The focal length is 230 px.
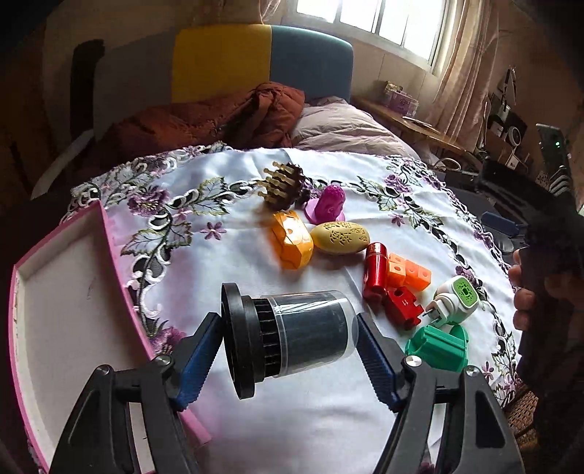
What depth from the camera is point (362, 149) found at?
1.742 ft

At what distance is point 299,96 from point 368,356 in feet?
2.573

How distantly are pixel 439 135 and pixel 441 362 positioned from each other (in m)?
1.236

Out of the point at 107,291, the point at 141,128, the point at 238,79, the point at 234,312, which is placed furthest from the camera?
the point at 238,79

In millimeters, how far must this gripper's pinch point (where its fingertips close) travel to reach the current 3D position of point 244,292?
81

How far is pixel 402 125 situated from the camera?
0.766 m

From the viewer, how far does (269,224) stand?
26.4 cm

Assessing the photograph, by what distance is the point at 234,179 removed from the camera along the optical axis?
1.033 ft

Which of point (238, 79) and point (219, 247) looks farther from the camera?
point (238, 79)

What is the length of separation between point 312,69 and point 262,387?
3.349ft

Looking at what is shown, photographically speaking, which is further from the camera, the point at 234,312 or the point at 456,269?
the point at 456,269

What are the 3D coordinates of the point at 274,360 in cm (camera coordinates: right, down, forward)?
(-0.6, 4.6, 8.9)

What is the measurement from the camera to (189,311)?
0.594 feet

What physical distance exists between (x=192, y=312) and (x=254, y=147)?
501 millimetres

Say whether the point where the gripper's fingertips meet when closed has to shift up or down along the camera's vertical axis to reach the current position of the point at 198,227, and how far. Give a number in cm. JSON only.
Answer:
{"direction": "up", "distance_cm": 6.5}

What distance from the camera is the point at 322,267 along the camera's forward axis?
236 mm

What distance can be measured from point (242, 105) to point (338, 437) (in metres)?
0.751

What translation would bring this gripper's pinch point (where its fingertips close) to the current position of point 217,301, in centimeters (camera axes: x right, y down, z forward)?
(-6.2, 0.8, 6.1)

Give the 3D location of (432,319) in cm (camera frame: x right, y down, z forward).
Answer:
(15.4, 6.9, 19.5)

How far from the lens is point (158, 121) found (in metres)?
0.517

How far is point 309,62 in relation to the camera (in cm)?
66.1

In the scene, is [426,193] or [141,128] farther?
[141,128]

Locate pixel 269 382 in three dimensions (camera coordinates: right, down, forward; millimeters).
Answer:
(-14, 98, 153)

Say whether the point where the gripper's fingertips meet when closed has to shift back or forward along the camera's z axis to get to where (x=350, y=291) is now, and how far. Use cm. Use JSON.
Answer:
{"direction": "forward", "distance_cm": 9.1}

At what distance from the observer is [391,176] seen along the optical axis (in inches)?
16.20

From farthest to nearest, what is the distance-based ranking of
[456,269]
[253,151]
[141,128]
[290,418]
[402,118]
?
[402,118], [141,128], [253,151], [456,269], [290,418]

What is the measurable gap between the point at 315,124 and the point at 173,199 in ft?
1.632
